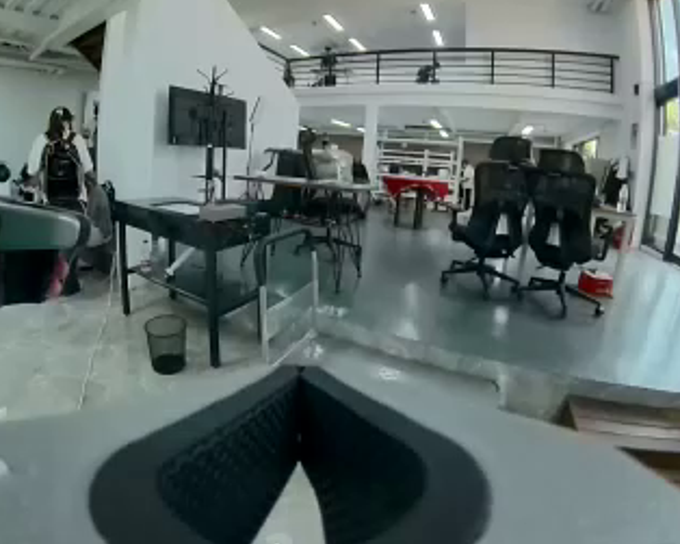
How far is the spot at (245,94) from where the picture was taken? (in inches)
163.0 inches

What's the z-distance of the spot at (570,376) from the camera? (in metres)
1.490 metres

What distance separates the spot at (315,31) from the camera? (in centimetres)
691.9 centimetres

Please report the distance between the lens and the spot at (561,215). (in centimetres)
201.9 centimetres

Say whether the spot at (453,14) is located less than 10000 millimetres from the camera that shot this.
yes

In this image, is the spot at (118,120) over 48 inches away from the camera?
yes

